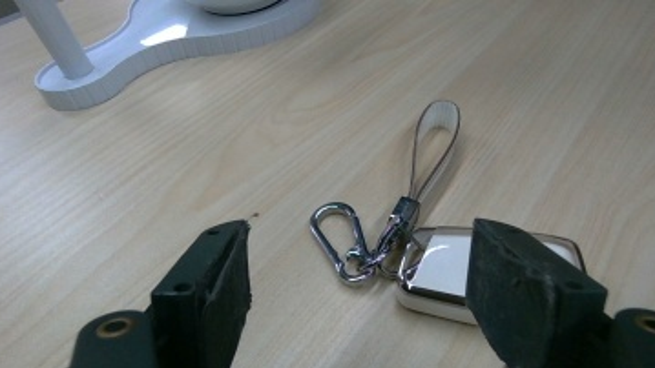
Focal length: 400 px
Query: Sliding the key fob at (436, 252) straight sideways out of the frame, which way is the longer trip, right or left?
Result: Left.
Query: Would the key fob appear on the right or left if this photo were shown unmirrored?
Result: Right.
